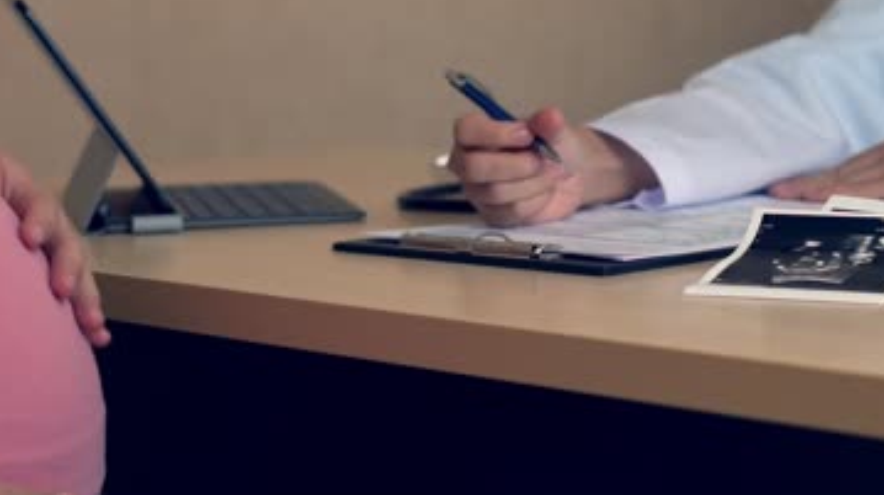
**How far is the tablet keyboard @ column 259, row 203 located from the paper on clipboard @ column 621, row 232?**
37.1 cm

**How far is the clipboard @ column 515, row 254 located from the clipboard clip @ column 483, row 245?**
3.7 cm

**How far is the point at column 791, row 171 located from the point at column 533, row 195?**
24.9 cm

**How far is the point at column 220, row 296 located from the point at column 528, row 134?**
33.4 cm

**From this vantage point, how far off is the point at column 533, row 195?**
196.1 cm

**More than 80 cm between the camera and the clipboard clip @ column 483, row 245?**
yes

